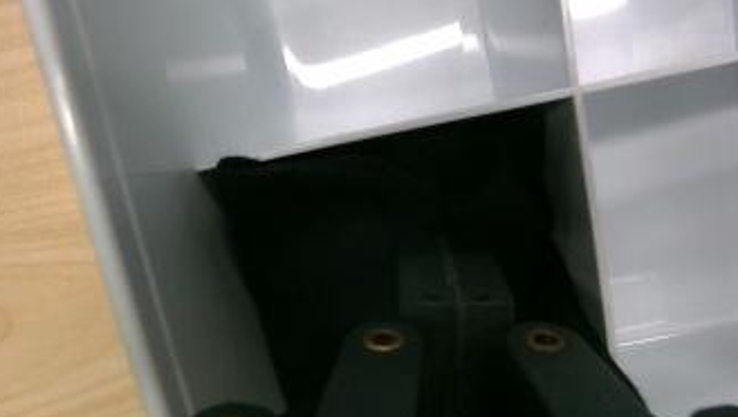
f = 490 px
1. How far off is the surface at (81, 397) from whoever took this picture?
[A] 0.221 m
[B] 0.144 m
B
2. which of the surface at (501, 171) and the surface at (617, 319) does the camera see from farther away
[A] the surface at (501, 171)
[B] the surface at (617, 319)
B
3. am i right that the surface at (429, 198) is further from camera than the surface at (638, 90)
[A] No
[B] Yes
A
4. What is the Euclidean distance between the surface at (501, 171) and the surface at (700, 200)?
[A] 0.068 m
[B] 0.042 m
A
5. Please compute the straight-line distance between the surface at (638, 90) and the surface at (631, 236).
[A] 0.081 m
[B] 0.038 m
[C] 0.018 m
B
